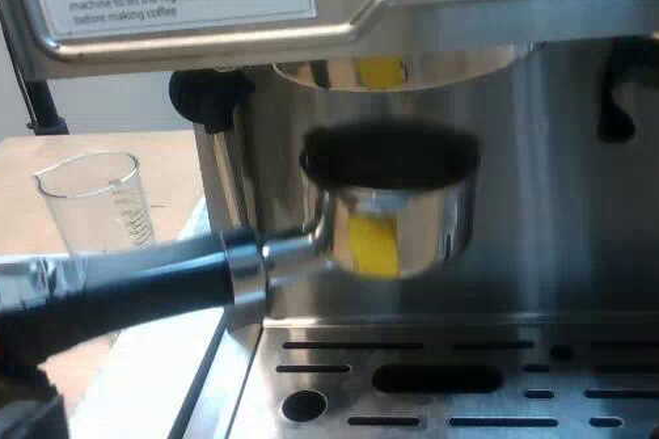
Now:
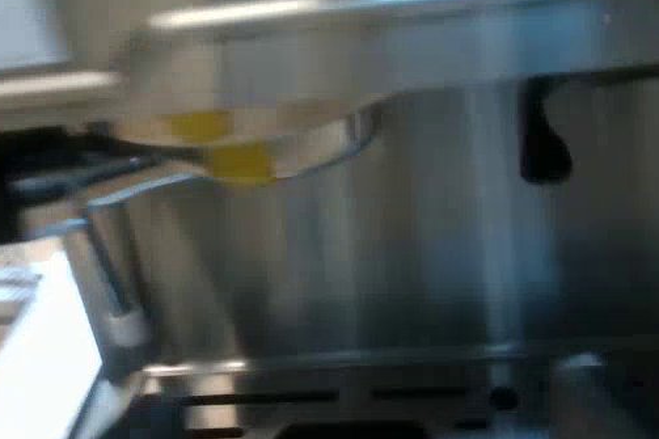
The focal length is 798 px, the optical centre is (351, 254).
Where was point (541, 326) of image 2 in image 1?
[593, 299]
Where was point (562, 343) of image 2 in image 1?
[610, 314]
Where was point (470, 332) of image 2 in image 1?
[533, 303]
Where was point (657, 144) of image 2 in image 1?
out of view
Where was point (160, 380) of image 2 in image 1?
[271, 331]
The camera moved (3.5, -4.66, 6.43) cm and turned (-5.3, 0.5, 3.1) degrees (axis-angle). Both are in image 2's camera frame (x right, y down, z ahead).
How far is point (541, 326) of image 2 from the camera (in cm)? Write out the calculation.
In image 1: (593, 299)
Lens distortion: small
Without the rotation = (593, 299) rotated by (5.3, -0.5, -3.1) degrees = (585, 212)
Parallax in y = 212 - 326 = -114 px
Pixels from centre = 212 - 254 = -42 px
Depth = (focal length × move down - pixels from centre × move ahead) / parallax = (798 × (-4.66) - (-42) × 6.43) / (-114) = (-3718.68 - (-270.06)) / (-114) = -3448.62 / (-114) = 30.3 cm
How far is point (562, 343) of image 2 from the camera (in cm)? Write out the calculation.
In image 1: (610, 314)
Lens distortion: small
Without the rotation = (610, 314) rotated by (5.3, -0.5, -3.1) degrees = (603, 226)
Parallax in y = 226 - 343 = -117 px
Pixels from centre = 226 - 254 = -28 px
Depth = (focal length × move down - pixels from centre × move ahead) / parallax = (798 × (-4.66) - (-28) × 6.43) / (-117) = (-3718.68 - (-180.04)) / (-117) = -3538.64 / (-117) = 30.2 cm
